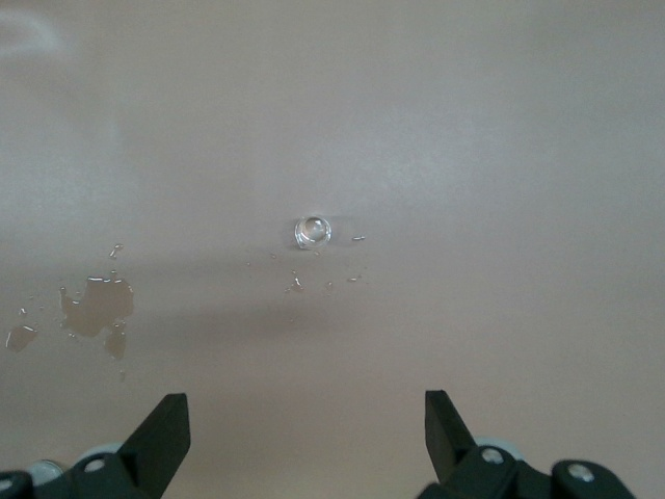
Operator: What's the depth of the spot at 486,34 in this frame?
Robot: 59.9cm
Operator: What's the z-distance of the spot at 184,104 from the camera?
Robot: 60.7cm
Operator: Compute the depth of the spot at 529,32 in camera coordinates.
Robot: 59.8cm
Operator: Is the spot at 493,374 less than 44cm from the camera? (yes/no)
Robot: no
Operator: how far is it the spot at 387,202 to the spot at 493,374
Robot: 33.4cm
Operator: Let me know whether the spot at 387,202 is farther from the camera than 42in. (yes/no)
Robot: no
